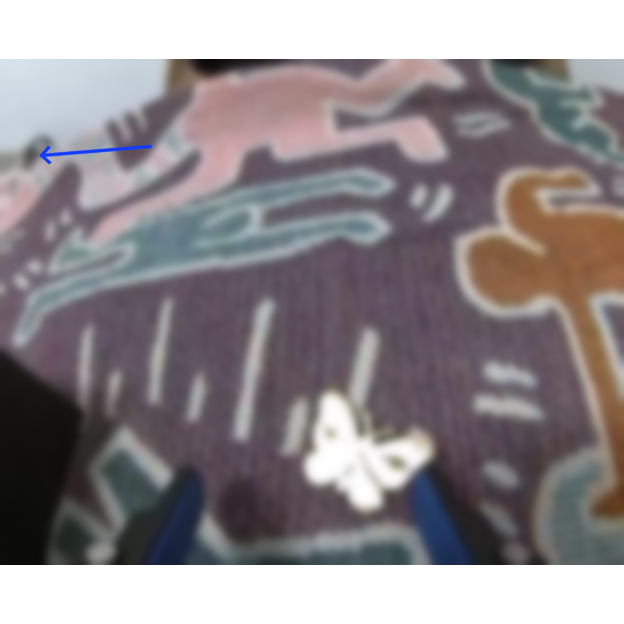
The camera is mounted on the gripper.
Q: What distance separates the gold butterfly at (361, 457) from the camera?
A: about 0.121 m
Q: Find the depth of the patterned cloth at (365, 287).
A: about 0.167 m
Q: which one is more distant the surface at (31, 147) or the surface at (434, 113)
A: the surface at (31, 147)
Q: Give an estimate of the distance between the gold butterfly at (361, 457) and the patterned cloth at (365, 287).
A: about 0.073 m
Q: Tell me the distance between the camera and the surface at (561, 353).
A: about 0.133 m
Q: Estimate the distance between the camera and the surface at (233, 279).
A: about 0.183 m
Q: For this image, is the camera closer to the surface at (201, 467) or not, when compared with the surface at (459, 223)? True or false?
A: true
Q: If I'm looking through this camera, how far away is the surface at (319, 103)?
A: about 0.263 m
